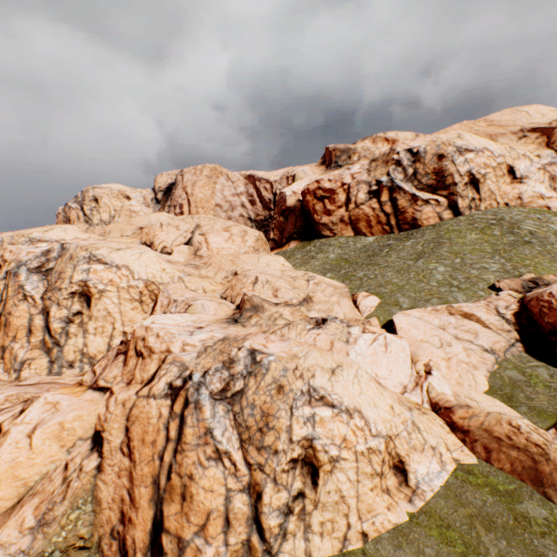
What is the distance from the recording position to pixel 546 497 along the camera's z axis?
11.0m

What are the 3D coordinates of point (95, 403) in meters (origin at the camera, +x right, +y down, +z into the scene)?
(-11.46, 7.81, 17.42)

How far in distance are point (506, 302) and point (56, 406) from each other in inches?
1286

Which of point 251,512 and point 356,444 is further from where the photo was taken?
point 356,444

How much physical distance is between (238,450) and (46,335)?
24.6 meters

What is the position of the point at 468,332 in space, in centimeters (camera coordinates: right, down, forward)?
(1433, 410, 2098)

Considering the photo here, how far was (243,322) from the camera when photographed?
22.9 metres

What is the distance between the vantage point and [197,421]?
11727mm

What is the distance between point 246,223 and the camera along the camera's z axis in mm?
78188

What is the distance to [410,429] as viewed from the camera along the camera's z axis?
13.3 metres

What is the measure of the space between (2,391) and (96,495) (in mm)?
13139

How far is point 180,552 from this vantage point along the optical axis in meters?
10.4

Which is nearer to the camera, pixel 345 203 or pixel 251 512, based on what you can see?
pixel 251 512

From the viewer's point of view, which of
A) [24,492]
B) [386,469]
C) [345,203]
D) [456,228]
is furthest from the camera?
[345,203]

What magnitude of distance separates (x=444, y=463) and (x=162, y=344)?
608 inches

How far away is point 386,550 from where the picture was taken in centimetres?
1048

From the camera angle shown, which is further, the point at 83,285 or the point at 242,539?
the point at 83,285

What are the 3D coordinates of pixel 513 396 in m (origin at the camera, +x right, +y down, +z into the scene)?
(13.73, 6.90, 16.30)

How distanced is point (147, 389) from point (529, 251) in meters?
39.7

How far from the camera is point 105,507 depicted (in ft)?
42.3

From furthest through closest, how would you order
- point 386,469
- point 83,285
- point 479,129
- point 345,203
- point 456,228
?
point 479,129 > point 345,203 > point 456,228 > point 83,285 > point 386,469

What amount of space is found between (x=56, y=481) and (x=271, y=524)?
11.1 m

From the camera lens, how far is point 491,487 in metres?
11.8
